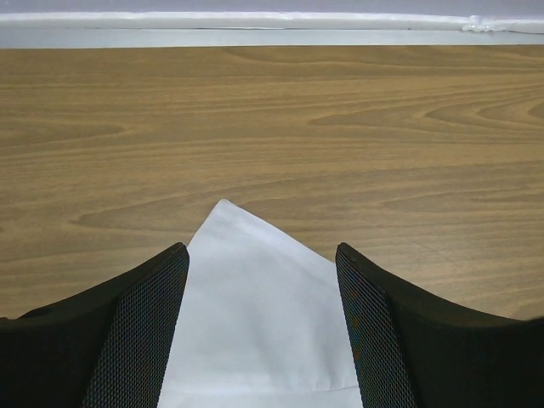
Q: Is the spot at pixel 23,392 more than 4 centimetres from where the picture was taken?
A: Yes
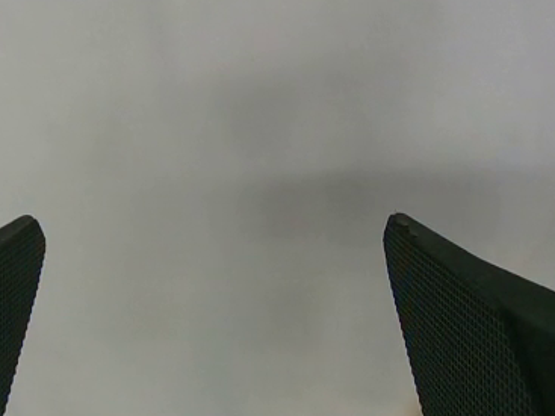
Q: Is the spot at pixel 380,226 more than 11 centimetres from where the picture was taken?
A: Yes
